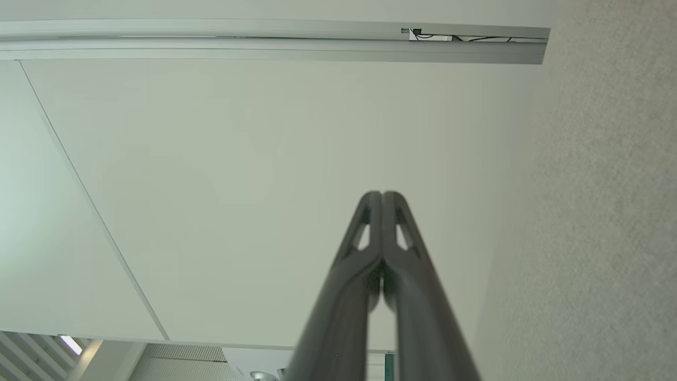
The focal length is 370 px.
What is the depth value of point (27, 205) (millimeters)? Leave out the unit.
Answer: 1024
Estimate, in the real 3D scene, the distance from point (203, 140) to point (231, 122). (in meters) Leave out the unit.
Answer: 0.085
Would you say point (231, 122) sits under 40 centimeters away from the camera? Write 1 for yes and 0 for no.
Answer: 0
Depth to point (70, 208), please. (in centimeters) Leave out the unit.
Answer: 100.7
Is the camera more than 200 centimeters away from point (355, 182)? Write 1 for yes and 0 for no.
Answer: 0
